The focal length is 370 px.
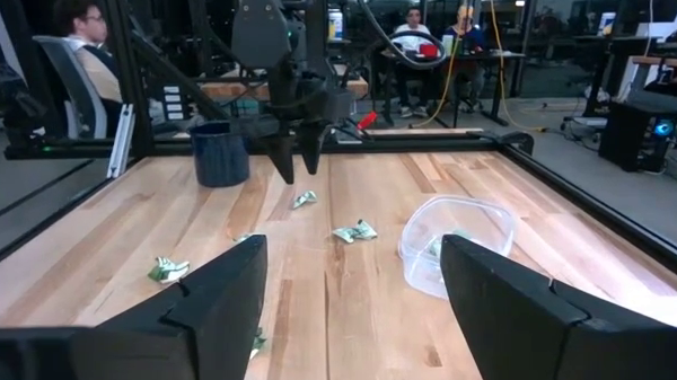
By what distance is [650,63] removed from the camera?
127.11 inches

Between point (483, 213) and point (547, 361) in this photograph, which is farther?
point (483, 213)

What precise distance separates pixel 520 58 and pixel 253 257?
430.3 cm

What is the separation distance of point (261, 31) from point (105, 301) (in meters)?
0.303

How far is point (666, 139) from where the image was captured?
9.229 feet

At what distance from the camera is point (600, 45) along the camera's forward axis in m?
3.580

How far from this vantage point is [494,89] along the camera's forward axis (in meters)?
4.055

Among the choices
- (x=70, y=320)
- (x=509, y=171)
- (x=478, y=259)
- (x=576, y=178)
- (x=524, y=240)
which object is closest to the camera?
(x=478, y=259)

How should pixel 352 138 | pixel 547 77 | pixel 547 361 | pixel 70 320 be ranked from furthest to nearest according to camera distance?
pixel 547 77
pixel 352 138
pixel 70 320
pixel 547 361

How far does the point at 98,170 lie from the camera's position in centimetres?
68.4

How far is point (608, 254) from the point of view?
0.422 m

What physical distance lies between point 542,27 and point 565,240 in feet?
13.863

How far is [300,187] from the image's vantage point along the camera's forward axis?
23.48 inches

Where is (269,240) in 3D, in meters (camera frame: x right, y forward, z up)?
(-0.085, 0.446, -0.062)

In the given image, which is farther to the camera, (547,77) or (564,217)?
(547,77)

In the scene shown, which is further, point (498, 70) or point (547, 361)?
point (498, 70)

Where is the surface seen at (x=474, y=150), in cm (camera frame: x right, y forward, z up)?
(27.9, 76.5, 8.1)

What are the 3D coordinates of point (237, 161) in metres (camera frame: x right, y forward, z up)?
(-0.166, 0.598, 0.046)

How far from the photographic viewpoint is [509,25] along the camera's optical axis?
3697mm

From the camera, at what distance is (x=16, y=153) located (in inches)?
28.42

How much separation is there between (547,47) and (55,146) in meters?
4.537

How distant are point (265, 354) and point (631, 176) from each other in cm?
338.2

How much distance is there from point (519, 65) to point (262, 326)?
452.9cm
